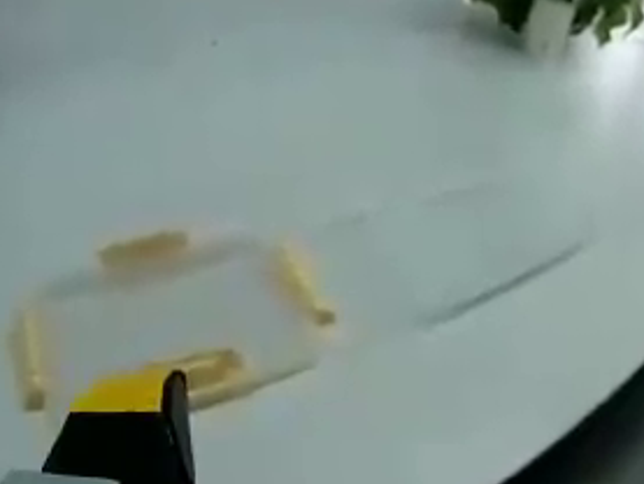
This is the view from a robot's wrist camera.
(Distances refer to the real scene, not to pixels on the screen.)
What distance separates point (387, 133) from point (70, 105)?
13.6 inches
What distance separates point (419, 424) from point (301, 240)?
6.3 inches
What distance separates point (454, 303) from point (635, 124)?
20.0 inches
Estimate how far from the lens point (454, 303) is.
13.1 inches
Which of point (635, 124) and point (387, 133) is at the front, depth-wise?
point (387, 133)
